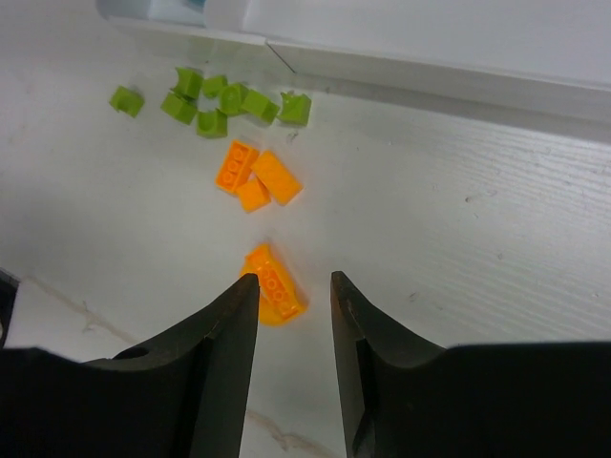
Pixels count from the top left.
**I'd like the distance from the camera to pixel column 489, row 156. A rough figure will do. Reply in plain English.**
Pixel column 489, row 156 sits about 0.20 m away.

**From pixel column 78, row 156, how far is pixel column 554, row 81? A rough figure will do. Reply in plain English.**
Looks like 0.32 m.

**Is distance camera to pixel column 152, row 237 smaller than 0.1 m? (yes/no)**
no

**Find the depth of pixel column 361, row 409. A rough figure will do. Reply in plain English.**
It's roughly 0.07 m from the lens.

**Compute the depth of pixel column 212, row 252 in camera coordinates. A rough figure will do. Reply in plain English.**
It's about 0.26 m away.

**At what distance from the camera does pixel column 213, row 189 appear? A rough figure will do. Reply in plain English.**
That's 0.26 m.

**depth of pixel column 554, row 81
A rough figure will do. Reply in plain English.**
About 0.16 m.

